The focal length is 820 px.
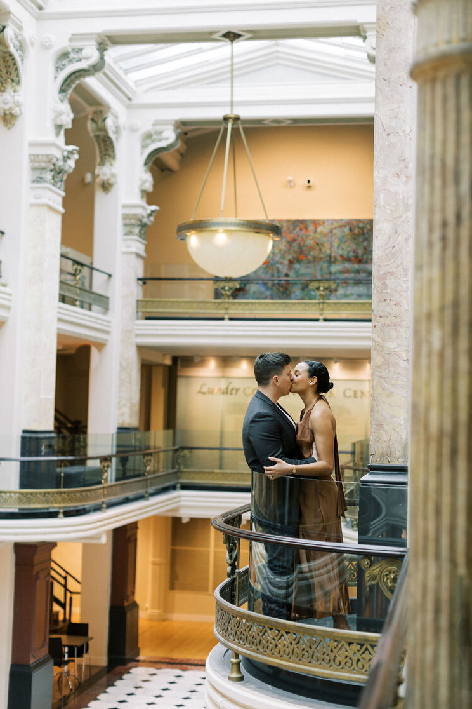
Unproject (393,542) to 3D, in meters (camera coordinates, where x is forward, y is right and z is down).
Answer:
(4.53, 0.87, 1.03)

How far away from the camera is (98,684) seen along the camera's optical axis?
13.6 metres

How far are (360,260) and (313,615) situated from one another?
1402 centimetres

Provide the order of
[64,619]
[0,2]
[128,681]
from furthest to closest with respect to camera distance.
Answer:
1. [64,619]
2. [128,681]
3. [0,2]

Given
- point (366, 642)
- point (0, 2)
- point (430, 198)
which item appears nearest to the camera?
point (430, 198)

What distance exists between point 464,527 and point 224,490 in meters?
13.5

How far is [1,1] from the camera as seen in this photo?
10.8 meters

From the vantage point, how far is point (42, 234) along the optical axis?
39.0ft

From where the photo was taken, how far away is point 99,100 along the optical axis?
14.2 meters

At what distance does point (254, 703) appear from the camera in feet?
13.7

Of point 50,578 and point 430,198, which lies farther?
point 50,578

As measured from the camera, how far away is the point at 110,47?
12.4 metres

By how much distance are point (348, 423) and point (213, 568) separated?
4.97m

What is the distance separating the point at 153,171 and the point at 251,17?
774 cm

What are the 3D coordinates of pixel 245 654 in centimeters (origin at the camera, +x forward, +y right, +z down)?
(437, 5, 159)

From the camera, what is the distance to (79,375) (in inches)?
834

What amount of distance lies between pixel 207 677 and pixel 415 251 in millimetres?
3648

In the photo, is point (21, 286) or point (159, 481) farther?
point (159, 481)

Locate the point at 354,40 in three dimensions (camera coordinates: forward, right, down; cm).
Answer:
(1377, 200, -529)

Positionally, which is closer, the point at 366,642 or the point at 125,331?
the point at 366,642

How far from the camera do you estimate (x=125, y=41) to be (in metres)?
11.9

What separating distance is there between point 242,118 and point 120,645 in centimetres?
990

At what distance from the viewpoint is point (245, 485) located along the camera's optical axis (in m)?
14.9
